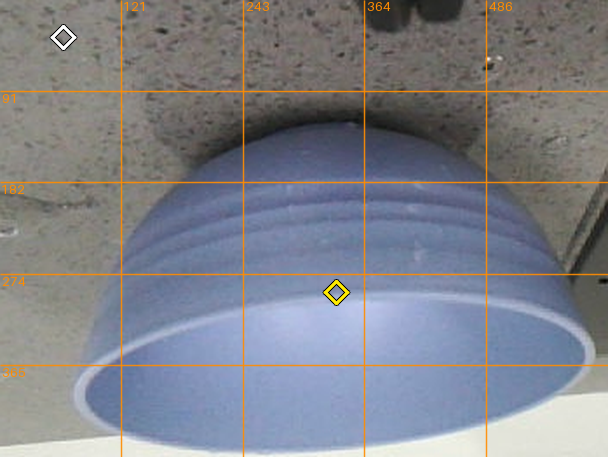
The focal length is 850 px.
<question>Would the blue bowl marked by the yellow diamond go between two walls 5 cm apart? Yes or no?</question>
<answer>no</answer>
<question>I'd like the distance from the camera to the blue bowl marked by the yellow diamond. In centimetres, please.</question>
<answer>approx. 19.0 cm</answer>
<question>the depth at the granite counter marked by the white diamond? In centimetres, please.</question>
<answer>approx. 21.7 cm</answer>
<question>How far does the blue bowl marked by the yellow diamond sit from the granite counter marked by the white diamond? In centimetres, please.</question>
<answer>approx. 9.8 cm</answer>
